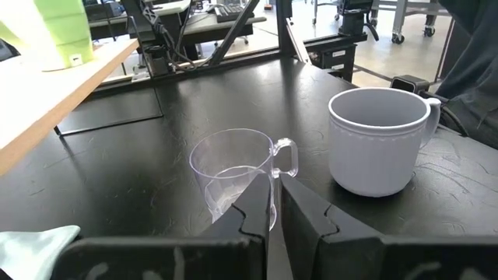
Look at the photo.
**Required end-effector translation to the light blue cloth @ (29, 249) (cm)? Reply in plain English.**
I'd say 21.4cm left, 11.5cm down and 8.5cm forward.

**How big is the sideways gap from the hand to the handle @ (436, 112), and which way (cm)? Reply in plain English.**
My estimate is 17.4cm right.

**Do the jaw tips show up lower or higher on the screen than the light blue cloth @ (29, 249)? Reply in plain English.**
The jaw tips are higher in the picture.

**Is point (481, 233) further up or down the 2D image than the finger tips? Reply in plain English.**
Point (481, 233) is further down in the 2D image.

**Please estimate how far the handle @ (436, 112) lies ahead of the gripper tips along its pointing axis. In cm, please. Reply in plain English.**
14.8cm ahead.

